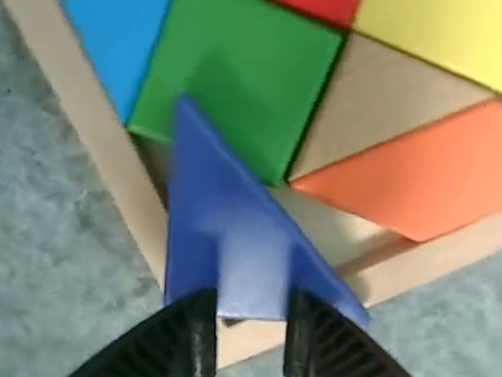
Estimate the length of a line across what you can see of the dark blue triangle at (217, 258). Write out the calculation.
Real size ~ 3.6 cm
Endpoints: (165, 302), (280, 206)
Size in the image = sqrt((280 - 165)**2 + (302 - 206)**2) = 150 px
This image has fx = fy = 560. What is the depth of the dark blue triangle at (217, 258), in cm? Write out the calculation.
Distance from the camera = focal length * real size / size in the image = 560 * 3.6 / 150 = 13.4 cm
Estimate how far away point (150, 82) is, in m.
0.12
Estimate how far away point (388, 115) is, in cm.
12.3
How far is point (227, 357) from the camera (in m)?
0.14
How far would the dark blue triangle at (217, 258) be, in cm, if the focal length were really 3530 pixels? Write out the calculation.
Distance from the camera = focal length * real size / size in the image = 3530 * 3.6 / 150 = 84.7 cm
